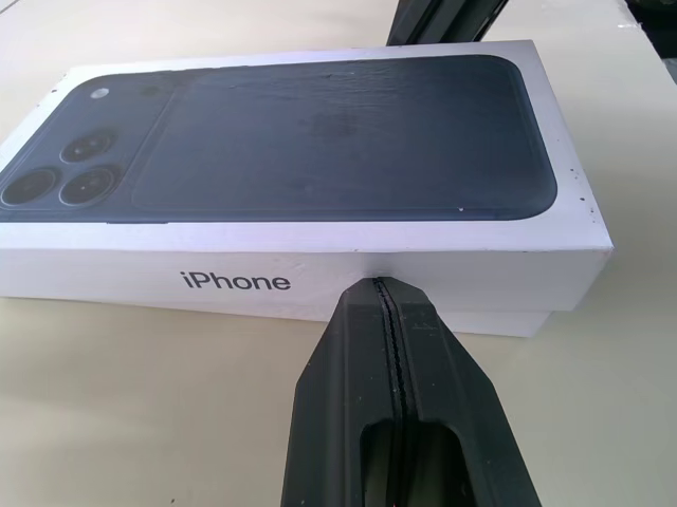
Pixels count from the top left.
the white box located at <507, 320> observed depth: 11.5 cm.
the spot at pixel <512, 112> camera depth: 11.7 cm.
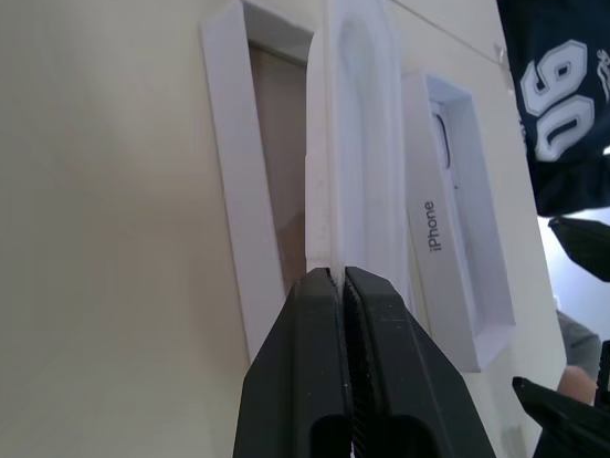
the spot at pixel <378, 95> observed depth: 15.3 cm.
the white cardboard lid located at <429, 229> camera depth: 27.8 cm.
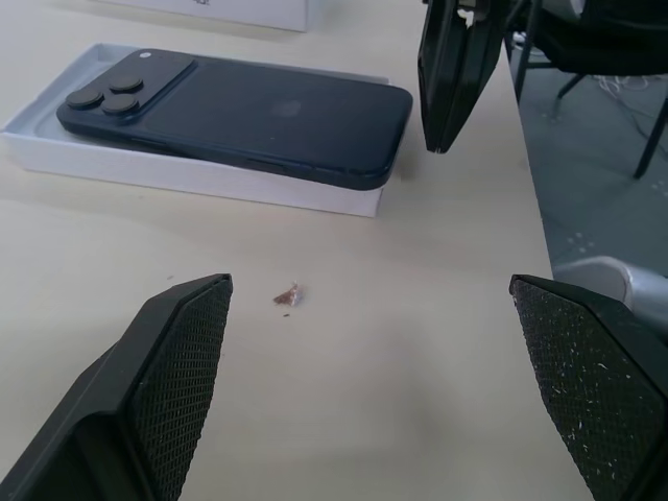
the spot at pixel <13, 149> observed depth: 18.9 cm.
the white box located at <157, 172> camera depth: 18.8 cm.
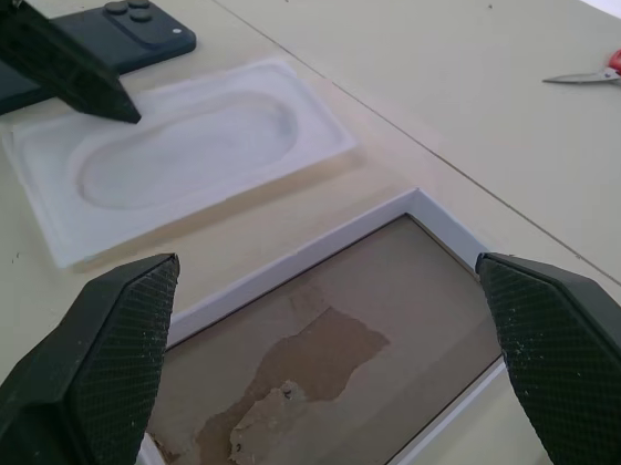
the spot at pixel <236, 132> observed depth: 29.1 cm.
the spot at pixel <297, 361> camera depth: 19.3 cm.
